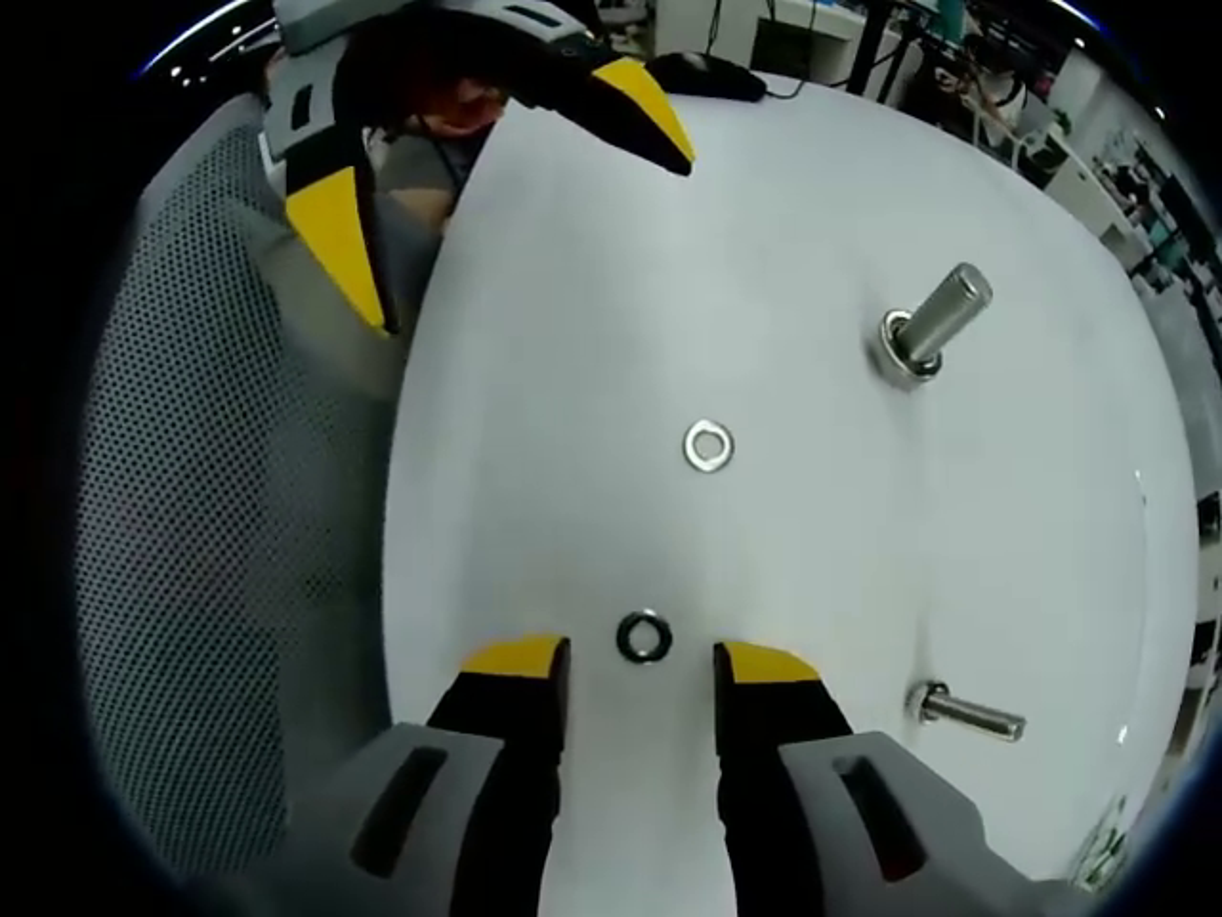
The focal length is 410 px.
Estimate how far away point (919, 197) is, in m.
0.196
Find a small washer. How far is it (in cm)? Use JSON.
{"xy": [642, 619], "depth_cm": 13.1}
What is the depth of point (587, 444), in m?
0.149
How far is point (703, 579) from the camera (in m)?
0.135
